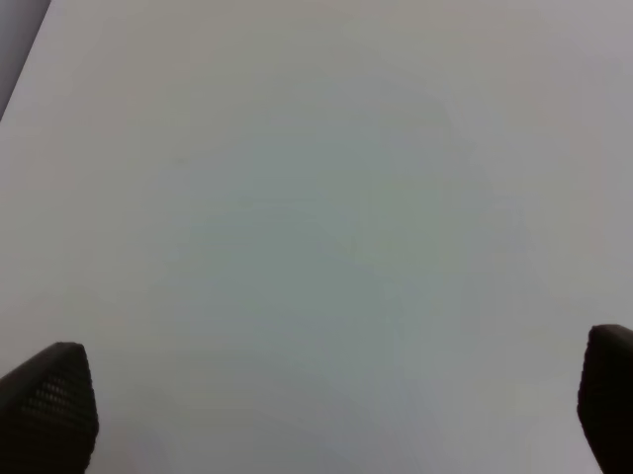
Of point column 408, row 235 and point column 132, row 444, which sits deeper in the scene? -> Point column 408, row 235
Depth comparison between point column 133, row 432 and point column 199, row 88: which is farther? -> Point column 199, row 88
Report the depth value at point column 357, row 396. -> Around 14.3 inches
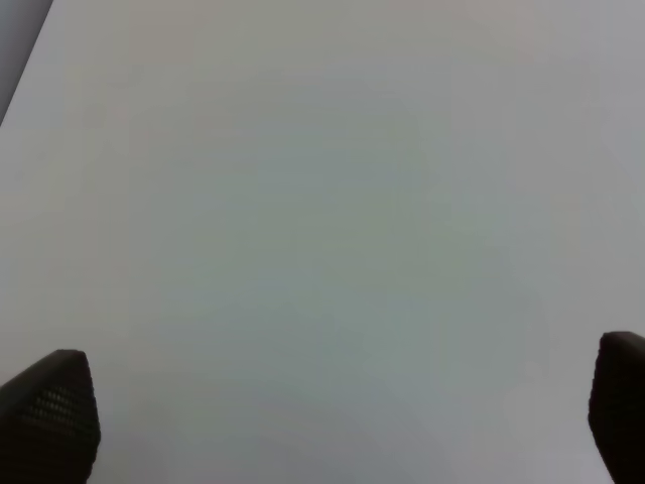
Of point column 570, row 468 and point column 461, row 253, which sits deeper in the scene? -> Point column 461, row 253
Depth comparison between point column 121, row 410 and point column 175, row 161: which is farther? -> Point column 175, row 161
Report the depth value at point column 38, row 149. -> Around 18.5 inches
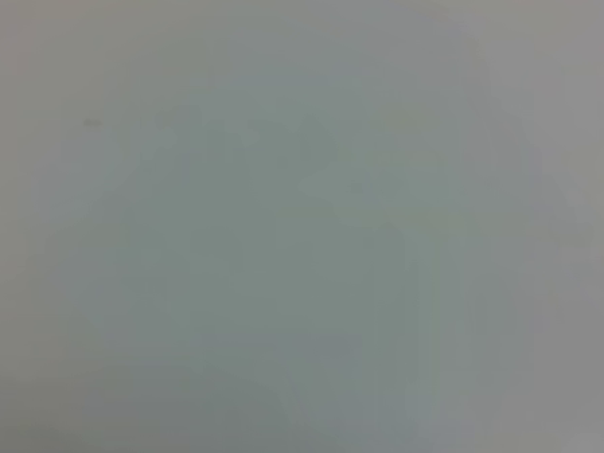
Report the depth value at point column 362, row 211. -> Around 16.8 inches
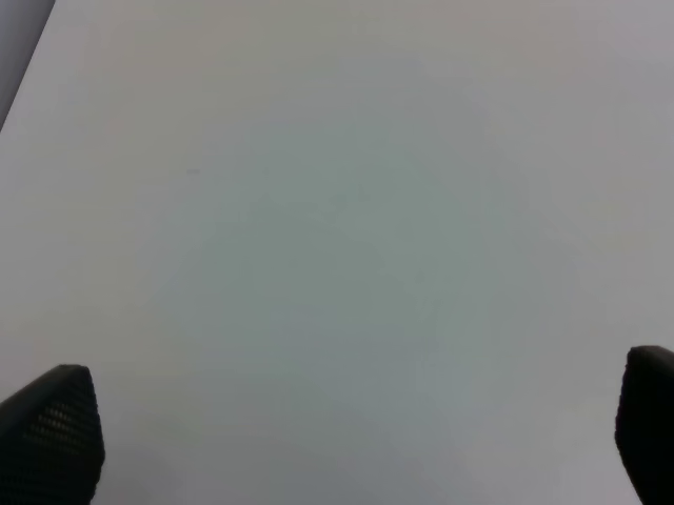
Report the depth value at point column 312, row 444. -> Around 14.0 inches
